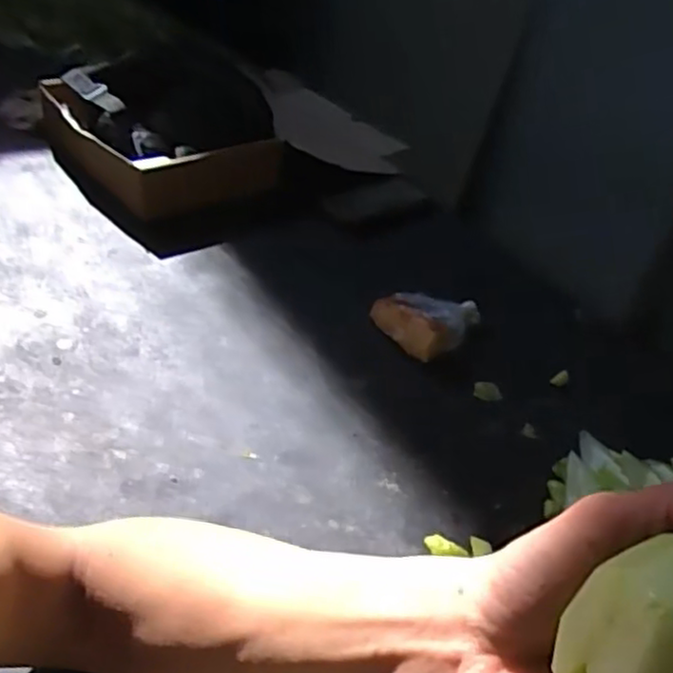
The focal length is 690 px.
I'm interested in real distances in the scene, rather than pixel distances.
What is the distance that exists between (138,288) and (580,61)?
3.439 feet

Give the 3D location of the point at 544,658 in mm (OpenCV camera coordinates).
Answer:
(73, 113, 243)

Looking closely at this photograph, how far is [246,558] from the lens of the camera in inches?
13.60

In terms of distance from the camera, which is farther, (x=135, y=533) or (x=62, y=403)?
(x=62, y=403)

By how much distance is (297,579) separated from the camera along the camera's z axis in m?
0.318

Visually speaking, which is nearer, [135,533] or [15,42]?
[135,533]

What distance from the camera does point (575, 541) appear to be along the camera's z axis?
24.5cm

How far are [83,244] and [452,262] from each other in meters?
0.442

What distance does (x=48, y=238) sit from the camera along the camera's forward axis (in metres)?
0.776

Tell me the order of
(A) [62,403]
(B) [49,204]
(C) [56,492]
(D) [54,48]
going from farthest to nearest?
1. (D) [54,48]
2. (B) [49,204]
3. (A) [62,403]
4. (C) [56,492]

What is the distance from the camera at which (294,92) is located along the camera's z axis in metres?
1.197

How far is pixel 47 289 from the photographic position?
702 mm

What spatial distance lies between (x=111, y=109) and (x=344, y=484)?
0.600m

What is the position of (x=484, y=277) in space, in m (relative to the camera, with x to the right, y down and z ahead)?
(0.180, -0.072, 0.840)

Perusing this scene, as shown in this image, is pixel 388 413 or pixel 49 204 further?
pixel 49 204

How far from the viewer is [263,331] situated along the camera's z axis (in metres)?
0.711

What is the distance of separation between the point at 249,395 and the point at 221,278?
0.191 meters

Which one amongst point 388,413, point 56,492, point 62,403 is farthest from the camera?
point 388,413

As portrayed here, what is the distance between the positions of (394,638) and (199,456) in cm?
31.7

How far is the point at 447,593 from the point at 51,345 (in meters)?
0.488

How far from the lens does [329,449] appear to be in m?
0.592

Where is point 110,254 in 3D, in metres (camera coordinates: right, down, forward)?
(-0.251, -0.092, 0.769)

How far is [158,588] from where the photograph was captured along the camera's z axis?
342mm
